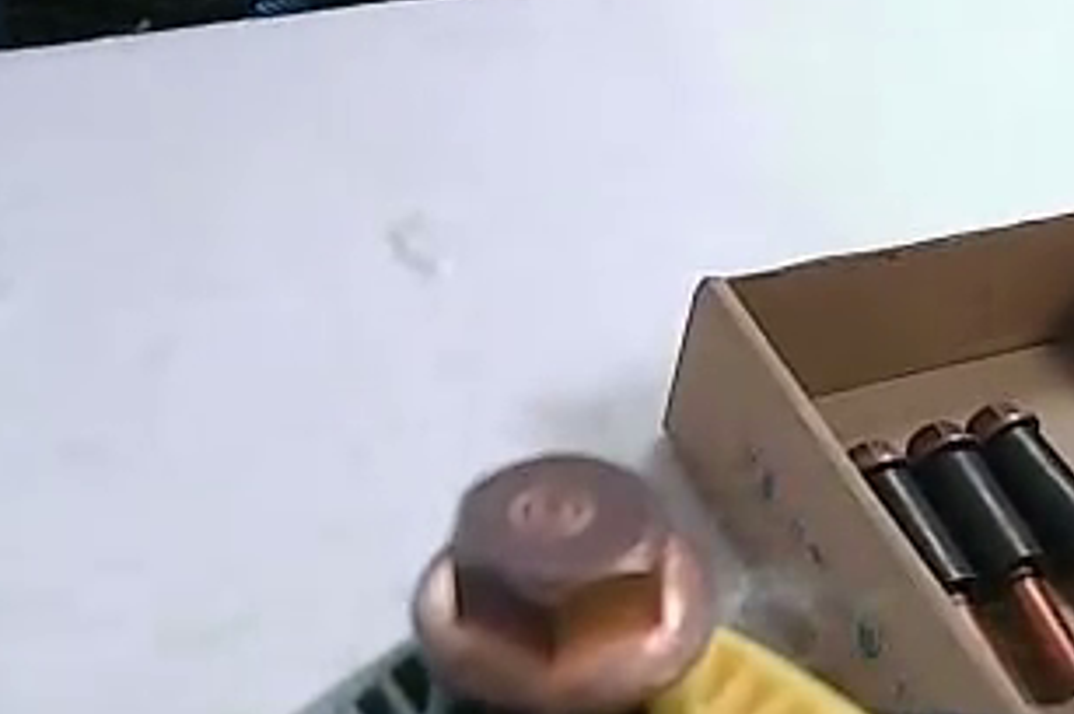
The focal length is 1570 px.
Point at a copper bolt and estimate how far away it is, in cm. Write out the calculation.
Location: (564, 603)
Endpoints: (452, 536), (693, 656)
Size in the image = √((693 − 452)² + (656 − 536)²) = 269 px
Actual size ≈ 1.9 cm
Depth = focal length × actual size ÷ size in the image = 1570 × 1.9 ÷ 269 = 11.1 cm
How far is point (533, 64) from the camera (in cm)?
51.2
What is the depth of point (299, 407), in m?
0.384
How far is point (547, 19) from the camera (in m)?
0.533
